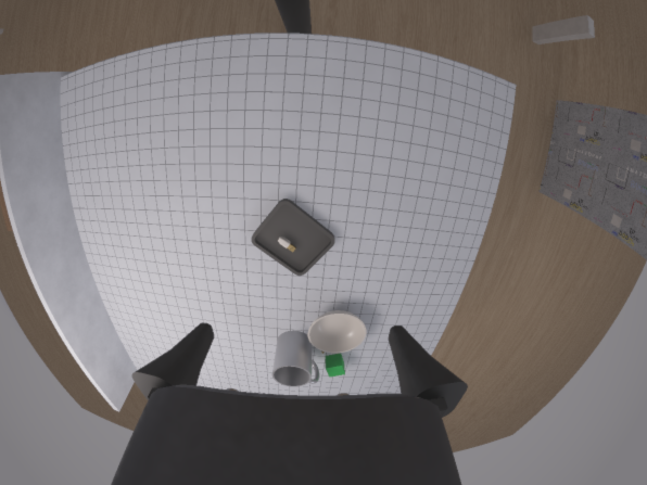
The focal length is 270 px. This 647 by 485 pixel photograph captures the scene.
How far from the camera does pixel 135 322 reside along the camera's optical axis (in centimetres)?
50.1

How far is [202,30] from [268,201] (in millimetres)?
1229

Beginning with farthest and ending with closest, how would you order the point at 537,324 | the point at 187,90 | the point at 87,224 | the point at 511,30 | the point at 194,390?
1. the point at 537,324
2. the point at 511,30
3. the point at 87,224
4. the point at 187,90
5. the point at 194,390

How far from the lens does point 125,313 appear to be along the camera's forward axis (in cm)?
48.8

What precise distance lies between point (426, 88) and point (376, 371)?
579 mm

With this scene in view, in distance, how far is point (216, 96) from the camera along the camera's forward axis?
30.9 centimetres

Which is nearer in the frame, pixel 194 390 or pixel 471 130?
pixel 194 390

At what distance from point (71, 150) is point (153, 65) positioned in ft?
0.783

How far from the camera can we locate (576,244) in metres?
1.526

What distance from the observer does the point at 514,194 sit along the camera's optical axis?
1.348m

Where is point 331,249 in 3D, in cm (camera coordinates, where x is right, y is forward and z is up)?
(1.3, 42.1, -1.0)

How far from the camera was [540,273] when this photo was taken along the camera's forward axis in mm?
1635

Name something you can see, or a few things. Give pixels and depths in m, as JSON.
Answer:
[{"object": "mug", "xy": [294, 355], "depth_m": 0.446}, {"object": "cube", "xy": [334, 365], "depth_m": 0.509}, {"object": "bowl", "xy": [337, 332], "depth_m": 0.500}, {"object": "tray", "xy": [295, 231], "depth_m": 0.402}]

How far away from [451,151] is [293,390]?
2.049 feet

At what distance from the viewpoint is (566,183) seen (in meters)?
1.085

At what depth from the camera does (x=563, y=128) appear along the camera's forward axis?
1043 mm

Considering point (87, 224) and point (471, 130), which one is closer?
point (471, 130)

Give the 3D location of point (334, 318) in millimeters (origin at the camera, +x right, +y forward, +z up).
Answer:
(22, 483, -141)
